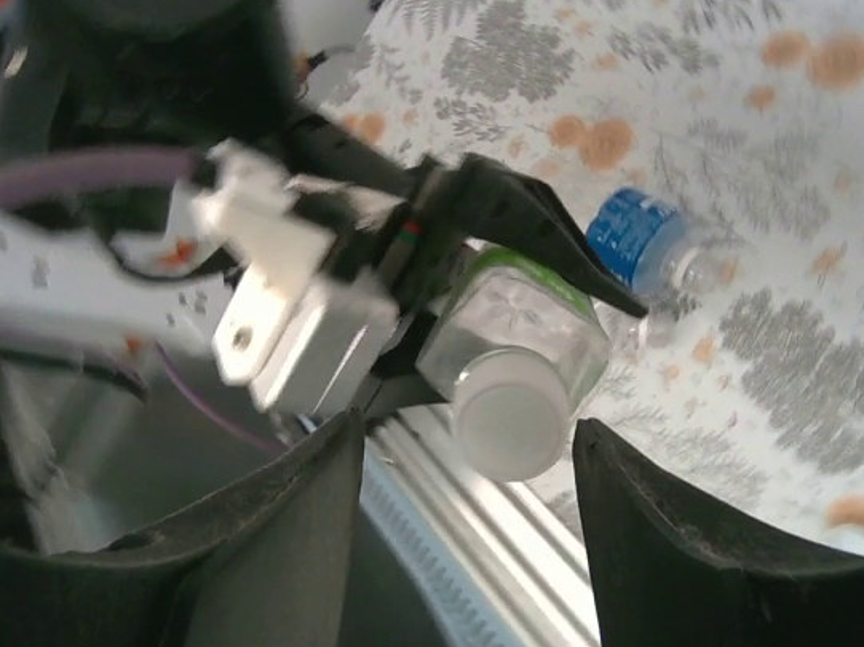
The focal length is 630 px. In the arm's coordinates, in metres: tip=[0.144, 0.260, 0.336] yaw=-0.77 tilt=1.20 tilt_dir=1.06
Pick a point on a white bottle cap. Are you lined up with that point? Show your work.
White bottle cap: pixel (513, 419)
Going straight down, the gripper lands at: (510, 436)
Error right in the image ≈ 0.001 m
Error up in the image ≈ 0.004 m
Image right, in the arm's axes = (cos(yaw), sin(yaw)) = (cos(-0.77), sin(-0.77)) = (0.718, -0.696)
Image up, in the arm's axes = (-sin(yaw), cos(yaw)) = (0.696, 0.718)
Move = error right × image right + error up × image up = 0.001 × (0.718, -0.696) + 0.004 × (0.696, 0.718) = (0.004, 0.002) m
Target = tip + move = (0.144, 0.260) + (0.004, 0.002) = (0.148, 0.262) m
Length of the move = √(0.004² + 0.002²) = 0.004 m
Lined up (within 0.02 m)? 0.004 < 0.02, so yes
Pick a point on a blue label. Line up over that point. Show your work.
Blue label: pixel (636, 235)
Going straight down, the gripper lands at: (510, 436)
Error right in the image ≈ -0.043 m (measured parallel to the ground, though from here the point appears right of the landing spot)
Error up in the image ≈ 0.161 m
Image right, in the arm's axes = (cos(yaw), sin(yaw)) = (cos(-0.77), sin(-0.77)) = (0.718, -0.696)
Image up, in the arm's axes = (-sin(yaw), cos(yaw)) = (0.696, 0.718)
Move = error right × image right + error up × image up = -0.043 × (0.718, -0.696) + 0.161 × (0.696, 0.718) = (0.081, 0.146) m
Target = tip + move = (0.144, 0.260) + (0.081, 0.146) = (0.225, 0.406) m
Length of the move = √(0.081² + 0.146²) = 0.167 m
Lined up to begin with (within 0.02 m)? 0.167 ≥ 0.02, so no
